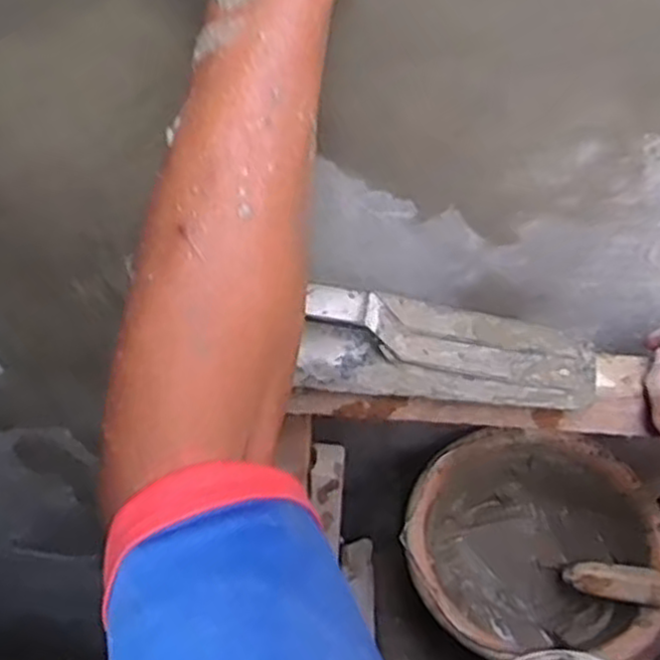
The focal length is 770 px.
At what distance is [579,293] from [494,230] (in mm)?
115

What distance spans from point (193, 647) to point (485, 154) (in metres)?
0.374

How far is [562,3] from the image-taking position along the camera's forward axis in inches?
16.20

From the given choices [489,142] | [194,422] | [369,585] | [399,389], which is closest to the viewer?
[194,422]

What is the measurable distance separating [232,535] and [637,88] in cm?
36.0

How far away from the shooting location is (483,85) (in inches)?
18.07

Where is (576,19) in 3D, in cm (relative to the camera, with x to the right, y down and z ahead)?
(13.4, -16.8, 41.8)

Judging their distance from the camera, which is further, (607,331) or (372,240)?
(607,331)

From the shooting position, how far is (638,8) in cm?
40.9

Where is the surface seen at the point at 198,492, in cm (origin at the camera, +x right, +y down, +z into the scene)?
(-4.6, 5.6, 26.7)

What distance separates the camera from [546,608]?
0.842 metres

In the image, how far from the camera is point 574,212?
559 millimetres

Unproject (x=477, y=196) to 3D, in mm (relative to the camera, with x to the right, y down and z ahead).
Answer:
(104, -95, 546)

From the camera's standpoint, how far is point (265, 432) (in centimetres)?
31.0

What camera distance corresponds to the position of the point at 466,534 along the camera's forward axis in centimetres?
88.0

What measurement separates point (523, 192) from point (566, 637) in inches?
20.21

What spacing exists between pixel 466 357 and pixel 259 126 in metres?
0.347

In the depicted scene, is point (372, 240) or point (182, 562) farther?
point (372, 240)

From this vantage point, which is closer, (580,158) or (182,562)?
(182,562)

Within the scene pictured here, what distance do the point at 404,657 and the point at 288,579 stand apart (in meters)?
0.682

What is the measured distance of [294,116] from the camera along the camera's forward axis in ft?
0.960

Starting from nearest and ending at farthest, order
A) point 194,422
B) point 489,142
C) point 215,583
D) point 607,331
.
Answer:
1. point 215,583
2. point 194,422
3. point 489,142
4. point 607,331

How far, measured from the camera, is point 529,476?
0.904 m
